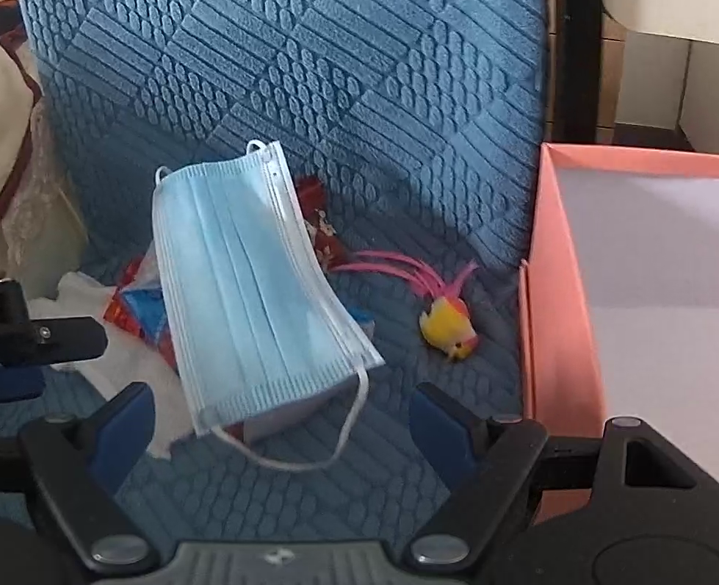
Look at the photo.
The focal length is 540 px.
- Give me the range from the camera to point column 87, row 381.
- 12.8 inches
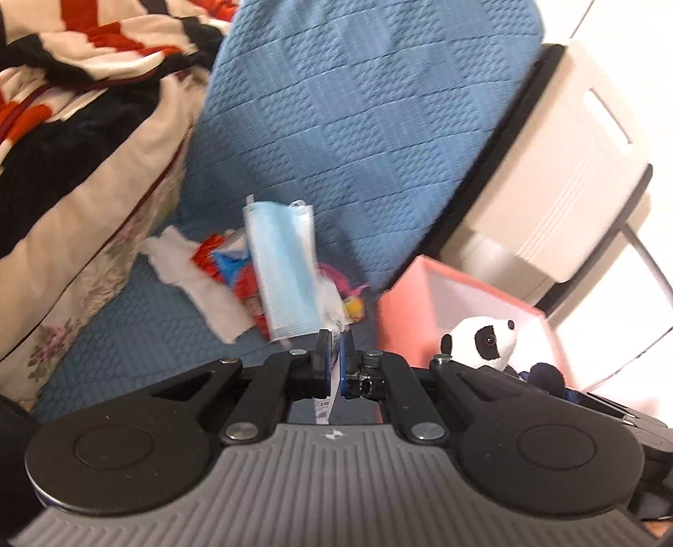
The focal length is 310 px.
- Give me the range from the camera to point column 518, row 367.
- 20.0 inches
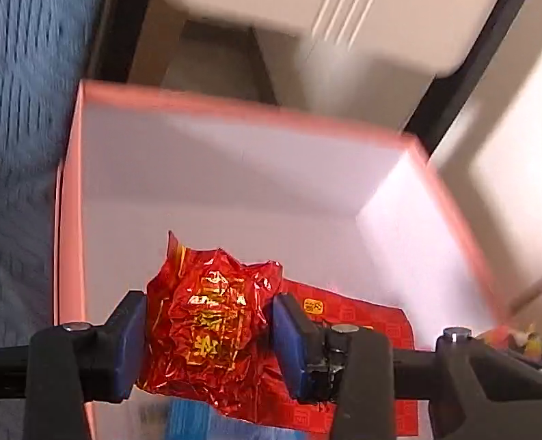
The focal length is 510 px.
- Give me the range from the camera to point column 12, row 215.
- 14.6 inches
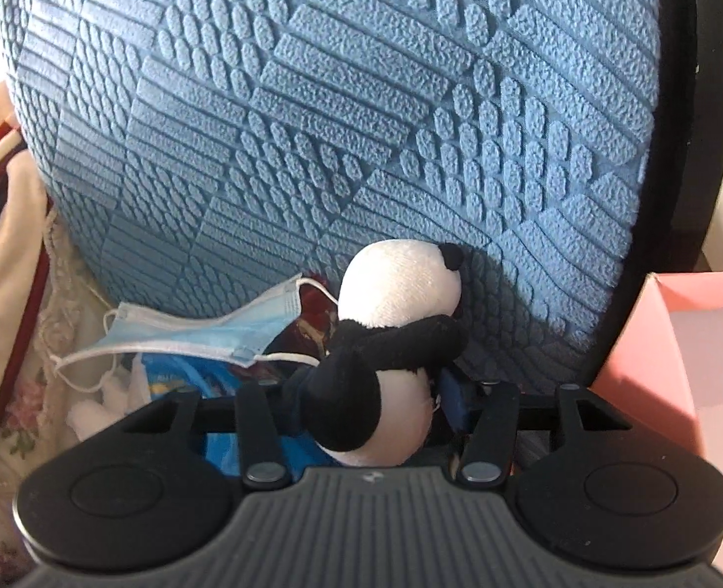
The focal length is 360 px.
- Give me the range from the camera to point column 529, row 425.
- 3.3 inches
